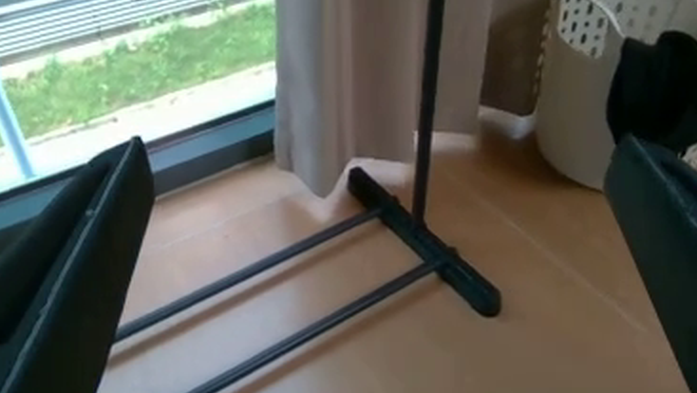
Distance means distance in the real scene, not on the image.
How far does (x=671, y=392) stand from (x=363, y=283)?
47.8cm

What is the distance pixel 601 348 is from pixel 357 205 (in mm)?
496

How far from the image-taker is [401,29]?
109.8cm

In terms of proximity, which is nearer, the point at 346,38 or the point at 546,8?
the point at 346,38

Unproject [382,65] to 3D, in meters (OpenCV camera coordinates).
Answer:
(0.060, -0.244, 1.148)

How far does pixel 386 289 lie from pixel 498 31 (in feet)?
1.975

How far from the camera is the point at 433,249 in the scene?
1085 mm

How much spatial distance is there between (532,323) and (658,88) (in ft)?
1.374

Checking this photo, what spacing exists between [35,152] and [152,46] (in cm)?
29.9

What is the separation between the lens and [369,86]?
114.9 centimetres

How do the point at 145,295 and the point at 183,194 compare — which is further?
the point at 183,194

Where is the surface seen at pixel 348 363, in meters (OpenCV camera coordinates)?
(-0.002, 0.247, 0.925)

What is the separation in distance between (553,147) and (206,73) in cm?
73.3

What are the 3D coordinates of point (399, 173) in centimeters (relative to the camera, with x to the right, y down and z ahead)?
(10.2, -4.8, 127.6)

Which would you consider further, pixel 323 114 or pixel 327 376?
pixel 323 114

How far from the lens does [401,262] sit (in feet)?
3.566

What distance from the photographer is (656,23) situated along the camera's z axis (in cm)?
132.7

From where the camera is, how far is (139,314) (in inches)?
39.52

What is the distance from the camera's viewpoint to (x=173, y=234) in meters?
1.158

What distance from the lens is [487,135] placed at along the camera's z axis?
139.7cm

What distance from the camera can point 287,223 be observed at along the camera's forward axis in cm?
117.5
